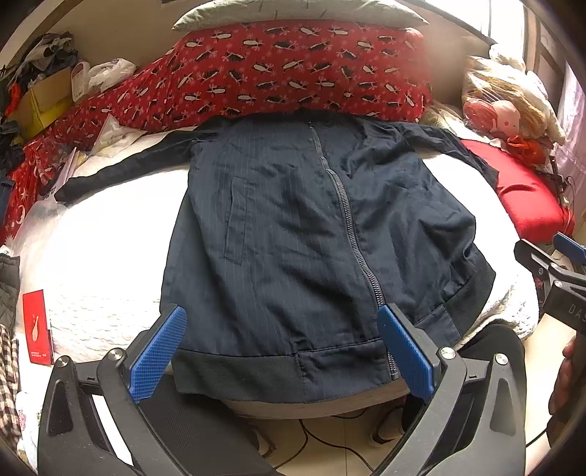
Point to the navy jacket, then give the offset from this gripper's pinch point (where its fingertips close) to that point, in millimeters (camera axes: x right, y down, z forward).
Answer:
[293, 238], offset (11, -39, 131)

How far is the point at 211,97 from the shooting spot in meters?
0.505

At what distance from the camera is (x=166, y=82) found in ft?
1.457

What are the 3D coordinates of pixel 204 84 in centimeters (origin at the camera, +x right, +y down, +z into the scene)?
(-21.6, -42.3, 47.1)

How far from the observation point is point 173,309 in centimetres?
10.0

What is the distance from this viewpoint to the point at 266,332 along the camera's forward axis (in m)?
0.197

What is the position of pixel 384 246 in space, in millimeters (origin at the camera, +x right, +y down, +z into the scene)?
(121, 6, 255)

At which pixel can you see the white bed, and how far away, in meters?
(92, 256), 0.266 meters

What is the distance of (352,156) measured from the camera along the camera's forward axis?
0.347 m

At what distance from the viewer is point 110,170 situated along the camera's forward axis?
1.209 ft

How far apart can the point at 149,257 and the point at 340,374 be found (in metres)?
0.269

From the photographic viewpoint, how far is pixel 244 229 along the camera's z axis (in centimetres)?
25.6

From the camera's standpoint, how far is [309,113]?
1.612 ft

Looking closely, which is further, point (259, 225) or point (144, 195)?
point (144, 195)

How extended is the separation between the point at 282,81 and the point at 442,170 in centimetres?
44.8

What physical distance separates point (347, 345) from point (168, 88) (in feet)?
2.299

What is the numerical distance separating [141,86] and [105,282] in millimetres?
570

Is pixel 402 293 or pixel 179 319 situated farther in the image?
pixel 402 293

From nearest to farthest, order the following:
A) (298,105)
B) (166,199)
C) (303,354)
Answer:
(303,354)
(166,199)
(298,105)
